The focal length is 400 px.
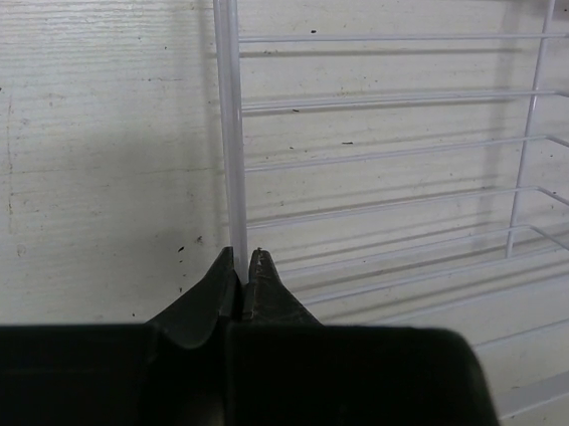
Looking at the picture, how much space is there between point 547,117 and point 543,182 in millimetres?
50

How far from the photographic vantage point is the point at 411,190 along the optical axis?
0.264 metres

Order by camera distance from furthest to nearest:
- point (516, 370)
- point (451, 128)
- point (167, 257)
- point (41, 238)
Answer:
point (516, 370)
point (451, 128)
point (167, 257)
point (41, 238)

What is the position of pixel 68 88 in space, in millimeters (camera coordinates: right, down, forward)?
(-99, -57, 174)

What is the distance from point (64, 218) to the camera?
190 millimetres

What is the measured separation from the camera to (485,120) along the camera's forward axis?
26.7 cm

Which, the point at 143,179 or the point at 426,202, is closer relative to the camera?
the point at 143,179

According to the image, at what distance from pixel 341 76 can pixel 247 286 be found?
0.156m

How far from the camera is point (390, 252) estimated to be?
273mm

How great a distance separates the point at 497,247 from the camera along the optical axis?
1.019ft

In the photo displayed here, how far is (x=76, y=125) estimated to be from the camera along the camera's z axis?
180mm

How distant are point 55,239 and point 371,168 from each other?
0.182m

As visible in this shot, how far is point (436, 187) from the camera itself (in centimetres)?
27.0

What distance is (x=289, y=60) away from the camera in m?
0.207

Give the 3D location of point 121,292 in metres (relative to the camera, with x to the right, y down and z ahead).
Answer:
(-0.090, 0.044, 0.212)

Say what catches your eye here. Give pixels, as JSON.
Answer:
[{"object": "white thin-wire dish rack", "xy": [234, 122]}]

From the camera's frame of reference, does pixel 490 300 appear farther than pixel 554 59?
Yes
